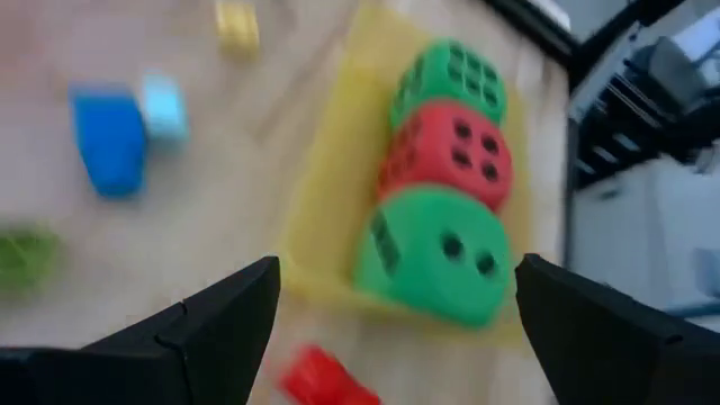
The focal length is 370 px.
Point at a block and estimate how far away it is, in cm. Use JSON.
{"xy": [433, 258], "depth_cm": 20.9}
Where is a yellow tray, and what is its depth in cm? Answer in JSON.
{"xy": [333, 195], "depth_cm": 29.6}
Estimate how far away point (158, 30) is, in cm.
28.6
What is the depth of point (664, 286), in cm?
207.6
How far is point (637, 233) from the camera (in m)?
2.168
